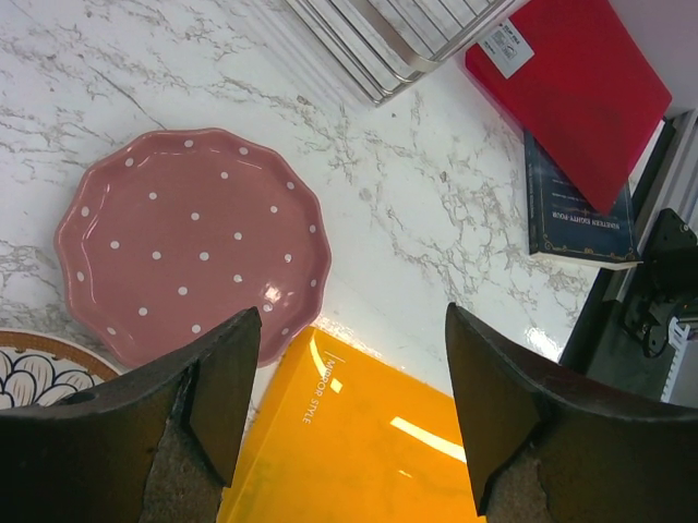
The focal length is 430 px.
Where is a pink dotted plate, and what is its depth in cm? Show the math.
Position in the image: (192, 228)
Endpoints: (56, 247), (328, 247)
Apparent size = 328 - 56 = 272 px
Real size: about 19.5 cm
Depth = focal length * real size / apparent size = 430 * 19.5 / 272 = 30.8 cm
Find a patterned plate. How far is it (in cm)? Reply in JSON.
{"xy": [45, 369], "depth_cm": 27.6}
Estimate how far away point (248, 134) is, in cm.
37.8
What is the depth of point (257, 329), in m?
0.148
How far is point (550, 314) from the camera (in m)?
0.475
